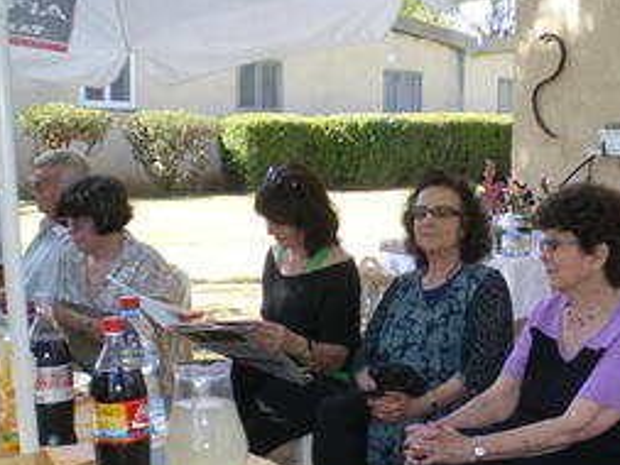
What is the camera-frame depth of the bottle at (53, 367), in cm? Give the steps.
Edge pixels: (43, 305), (54, 447)
Physical size parallel to the image plane ≈ 28.3 cm
Size in pixels = √((54 − 43)² + (447 − 305)²) = 142 px
Focal length ≈ 1080 px
Distance from the camera = focal length × physical size / size in pixels = 1080 × 28.3 / 142 = 215.2 cm
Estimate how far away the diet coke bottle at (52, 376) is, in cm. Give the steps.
Edge pixels: (43, 305), (55, 446)
Physical size parallel to the image plane ≈ 28.1 cm
Size in pixels = √((55 − 43)² + (446 − 305)²) = 142 px
Distance from the camera = focal length × physical size / size in pixels = 1080 × 28.1 / 142 = 213.7 cm
